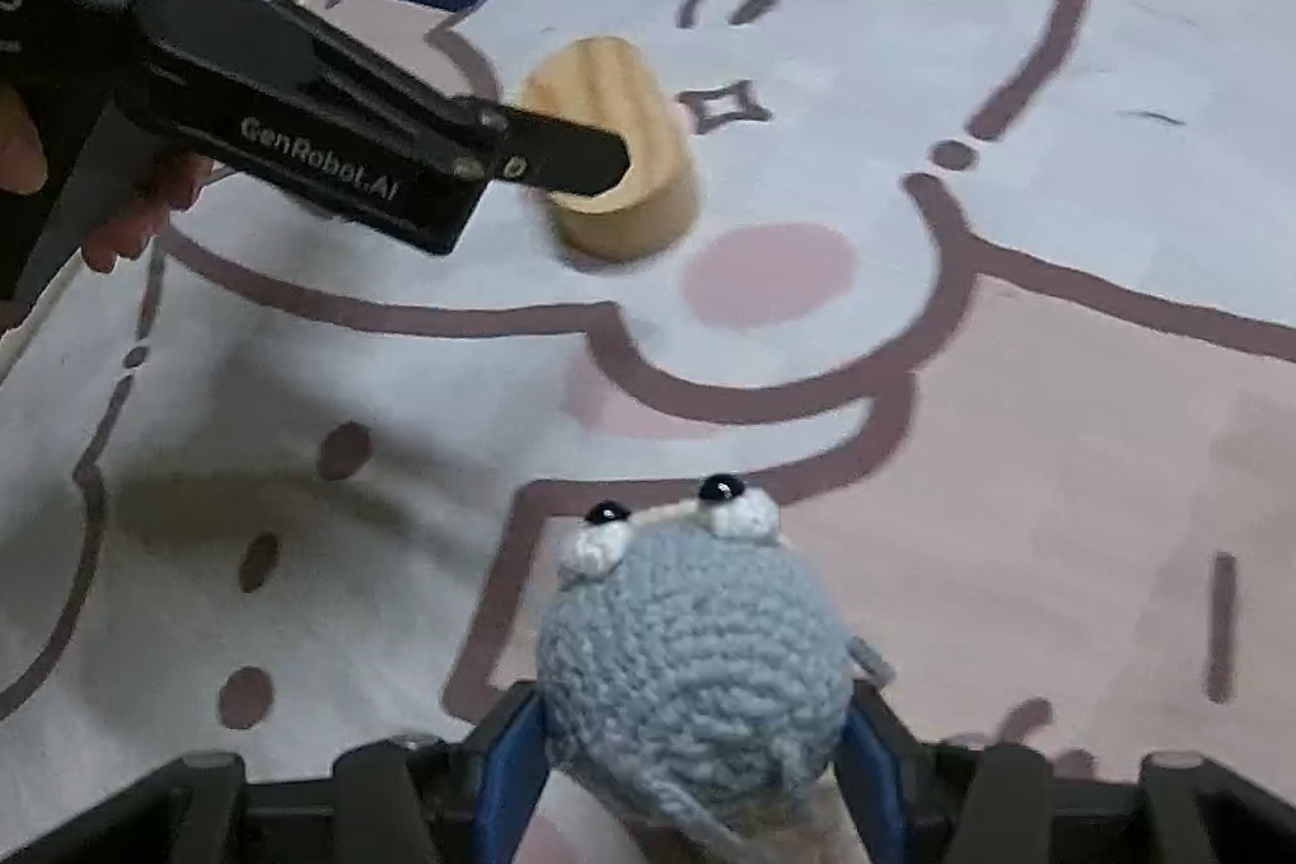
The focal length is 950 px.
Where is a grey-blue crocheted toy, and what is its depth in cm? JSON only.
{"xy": [696, 655], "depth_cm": 11.5}
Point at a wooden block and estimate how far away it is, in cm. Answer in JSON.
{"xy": [598, 82], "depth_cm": 29.6}
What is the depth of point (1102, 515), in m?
0.21
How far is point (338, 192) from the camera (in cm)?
17.2
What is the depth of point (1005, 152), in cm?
26.9
